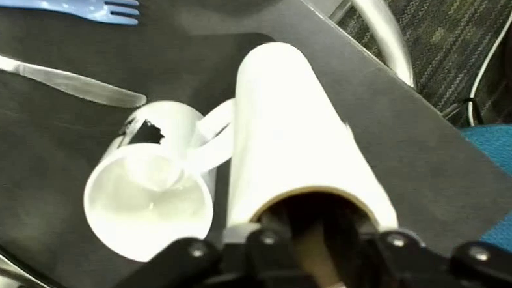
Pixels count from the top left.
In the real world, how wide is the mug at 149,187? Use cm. roughly 7.8 cm
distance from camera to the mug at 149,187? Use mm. 389 mm.
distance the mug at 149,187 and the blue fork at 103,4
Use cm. Looks like 14.6 cm.
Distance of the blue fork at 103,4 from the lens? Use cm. Its depth is about 36.0 cm.
